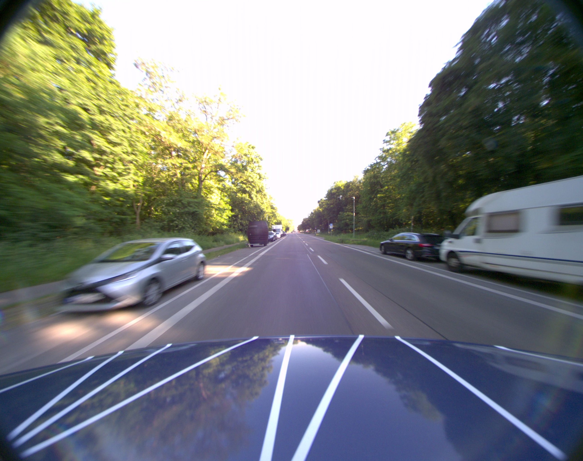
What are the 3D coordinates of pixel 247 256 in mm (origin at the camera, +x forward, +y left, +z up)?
(14058, 3126, -1600)

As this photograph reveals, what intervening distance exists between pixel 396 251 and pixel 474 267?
201 inches

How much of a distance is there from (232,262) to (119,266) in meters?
6.96

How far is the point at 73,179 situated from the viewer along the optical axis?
15237mm

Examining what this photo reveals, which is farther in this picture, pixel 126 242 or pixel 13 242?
pixel 126 242

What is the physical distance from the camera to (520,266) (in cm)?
526

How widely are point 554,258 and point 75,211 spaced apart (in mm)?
17866

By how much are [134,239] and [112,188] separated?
18.8ft

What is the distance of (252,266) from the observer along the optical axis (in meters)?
9.76

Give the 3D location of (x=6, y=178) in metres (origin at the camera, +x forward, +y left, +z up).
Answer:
(8.11, 11.34, 2.14)

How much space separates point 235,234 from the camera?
35.9 meters

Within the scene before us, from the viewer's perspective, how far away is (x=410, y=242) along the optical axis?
10.6 meters

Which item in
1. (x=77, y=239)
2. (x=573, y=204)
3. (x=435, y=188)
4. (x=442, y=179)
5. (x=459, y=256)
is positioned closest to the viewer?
(x=573, y=204)

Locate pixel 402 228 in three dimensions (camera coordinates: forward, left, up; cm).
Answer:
(2706, -1450, 53)

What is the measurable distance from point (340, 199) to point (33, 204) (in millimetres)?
59338

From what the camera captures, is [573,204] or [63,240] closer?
[573,204]

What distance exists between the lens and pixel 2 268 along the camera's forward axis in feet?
21.3

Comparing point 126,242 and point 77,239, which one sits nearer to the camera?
point 77,239

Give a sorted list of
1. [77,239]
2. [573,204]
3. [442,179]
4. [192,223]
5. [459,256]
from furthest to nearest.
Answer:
1. [192,223]
2. [442,179]
3. [77,239]
4. [459,256]
5. [573,204]

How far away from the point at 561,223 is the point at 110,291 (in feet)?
32.3

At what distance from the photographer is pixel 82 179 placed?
14.6 metres

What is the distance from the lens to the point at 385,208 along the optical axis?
108ft

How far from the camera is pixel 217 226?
31101mm
